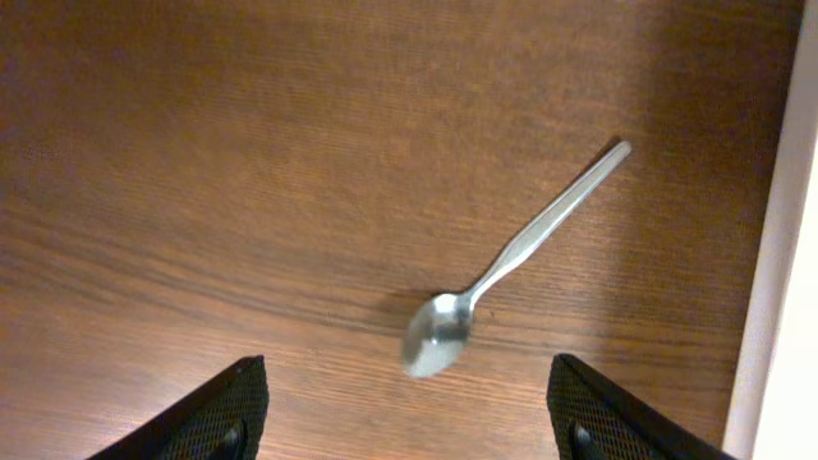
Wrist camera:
Only counting the approach direction, the long metal handle is forward of the fingertip plane by 100 millimetres.
The left/right gap between the gripper fingers and the long metal handle measures 56 millimetres to the right.
The lateral move that lines the hand up with the shiny metal spoon is 13 millimetres to the right.
Ignoring sideways offset, the shiny metal spoon is ahead of the fingertips along the gripper's axis by 83 millimetres.
